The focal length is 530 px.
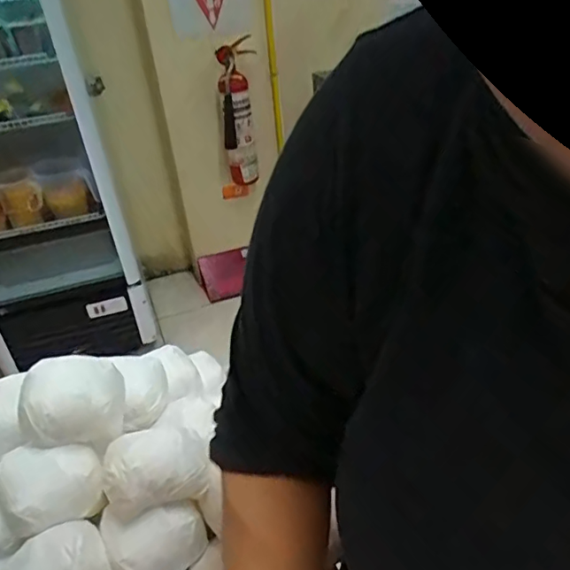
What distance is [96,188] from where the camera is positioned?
1.676m

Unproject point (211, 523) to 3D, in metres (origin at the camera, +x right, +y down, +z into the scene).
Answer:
(-0.065, 0.210, 0.468)

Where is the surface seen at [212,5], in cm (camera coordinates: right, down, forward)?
(-20.7, -80.2, 152.8)

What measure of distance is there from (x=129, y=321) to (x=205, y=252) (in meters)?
0.562

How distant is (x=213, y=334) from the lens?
208.5cm

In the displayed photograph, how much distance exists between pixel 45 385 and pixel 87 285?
144.0 cm

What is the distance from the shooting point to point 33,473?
434 millimetres

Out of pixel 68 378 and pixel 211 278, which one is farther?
pixel 211 278

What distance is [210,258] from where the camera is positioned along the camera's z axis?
2.267 metres

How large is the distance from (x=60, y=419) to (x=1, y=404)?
101mm

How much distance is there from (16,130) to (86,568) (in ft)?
4.282

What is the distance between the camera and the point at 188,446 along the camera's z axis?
1.485 ft

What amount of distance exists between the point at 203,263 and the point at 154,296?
24.6 centimetres

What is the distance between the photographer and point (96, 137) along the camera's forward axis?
1638 mm

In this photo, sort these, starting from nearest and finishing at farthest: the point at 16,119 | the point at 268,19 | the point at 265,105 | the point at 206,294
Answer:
the point at 16,119, the point at 268,19, the point at 265,105, the point at 206,294

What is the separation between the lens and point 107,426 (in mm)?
463

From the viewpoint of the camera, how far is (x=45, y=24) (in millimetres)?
1199

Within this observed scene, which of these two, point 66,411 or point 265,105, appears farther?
point 265,105

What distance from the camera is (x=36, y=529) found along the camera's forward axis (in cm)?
43.0

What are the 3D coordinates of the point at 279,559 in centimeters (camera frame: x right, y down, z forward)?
(-0.4, 17.2, 33.4)

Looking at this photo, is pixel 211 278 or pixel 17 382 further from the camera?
pixel 211 278

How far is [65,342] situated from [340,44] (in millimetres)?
1379

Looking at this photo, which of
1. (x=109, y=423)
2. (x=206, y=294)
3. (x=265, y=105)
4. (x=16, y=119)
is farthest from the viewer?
(x=206, y=294)
